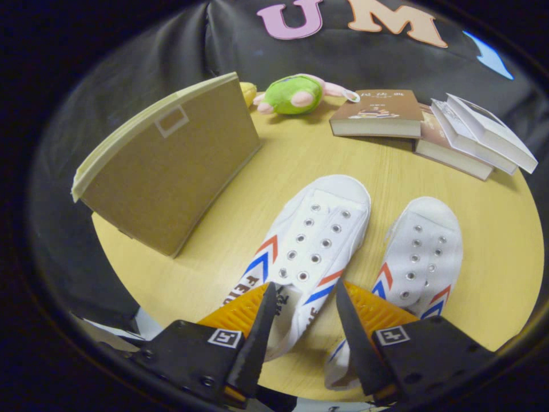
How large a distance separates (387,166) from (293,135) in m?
0.20

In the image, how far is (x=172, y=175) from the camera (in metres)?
0.21

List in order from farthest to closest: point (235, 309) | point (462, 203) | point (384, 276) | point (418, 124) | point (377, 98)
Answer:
point (377, 98), point (418, 124), point (462, 203), point (384, 276), point (235, 309)

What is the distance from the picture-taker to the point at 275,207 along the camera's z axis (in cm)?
25.7

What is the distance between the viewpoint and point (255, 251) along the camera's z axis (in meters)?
0.22

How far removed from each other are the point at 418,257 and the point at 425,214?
53mm

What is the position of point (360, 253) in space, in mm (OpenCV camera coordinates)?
(95, 62, 188)

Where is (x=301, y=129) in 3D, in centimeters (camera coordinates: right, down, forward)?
(5.1, -18.8, 36.6)

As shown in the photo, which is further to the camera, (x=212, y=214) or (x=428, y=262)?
(x=212, y=214)

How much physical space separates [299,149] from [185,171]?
20.0 centimetres

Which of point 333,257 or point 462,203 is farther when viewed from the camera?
point 462,203

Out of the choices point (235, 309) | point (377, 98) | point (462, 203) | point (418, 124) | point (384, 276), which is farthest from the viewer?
point (377, 98)

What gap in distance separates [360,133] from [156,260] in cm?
43.0

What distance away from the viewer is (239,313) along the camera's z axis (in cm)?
9.6

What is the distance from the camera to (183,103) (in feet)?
0.57

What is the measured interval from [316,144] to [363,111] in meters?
0.12

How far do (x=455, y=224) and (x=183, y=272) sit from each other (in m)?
0.34

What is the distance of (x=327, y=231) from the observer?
6.23 inches

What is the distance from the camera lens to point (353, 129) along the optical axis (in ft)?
0.96

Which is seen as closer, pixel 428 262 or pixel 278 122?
pixel 428 262

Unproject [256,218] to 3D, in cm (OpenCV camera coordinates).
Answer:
(-2.5, 1.9, 25.4)

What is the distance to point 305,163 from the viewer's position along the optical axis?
0.970 feet

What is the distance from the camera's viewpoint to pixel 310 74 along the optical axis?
1.975ft
